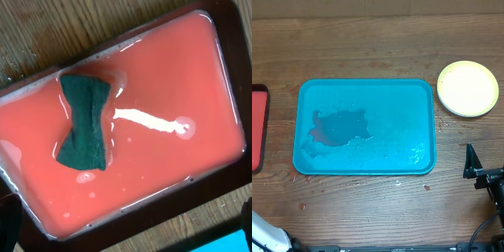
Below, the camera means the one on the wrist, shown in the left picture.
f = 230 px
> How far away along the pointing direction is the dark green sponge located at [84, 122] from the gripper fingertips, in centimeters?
11.5 centimeters
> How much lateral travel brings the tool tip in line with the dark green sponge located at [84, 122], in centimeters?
left 4.4 centimeters
